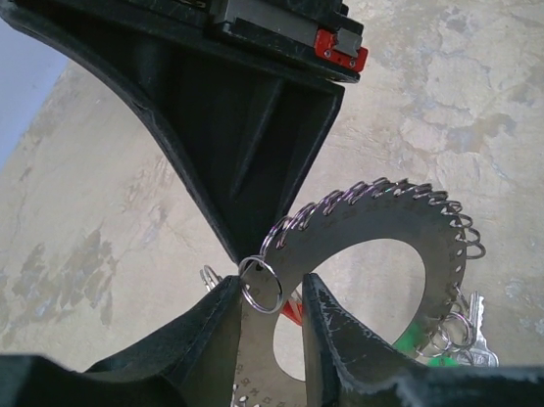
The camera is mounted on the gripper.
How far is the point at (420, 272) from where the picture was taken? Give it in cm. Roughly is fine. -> 27
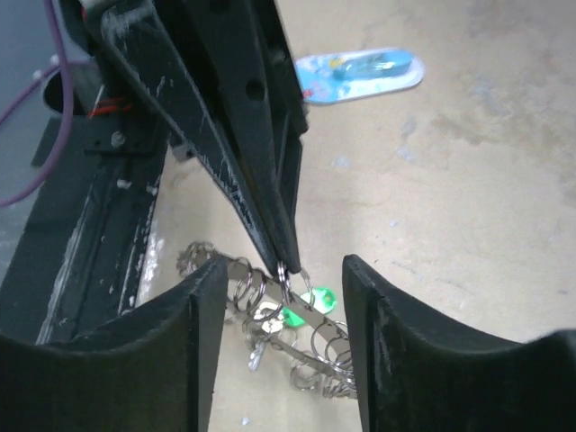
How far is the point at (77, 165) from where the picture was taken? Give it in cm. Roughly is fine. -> 38
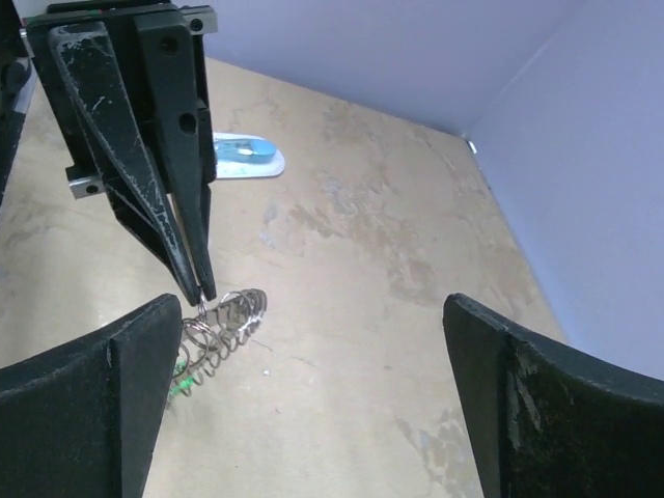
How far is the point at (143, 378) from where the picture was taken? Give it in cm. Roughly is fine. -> 12
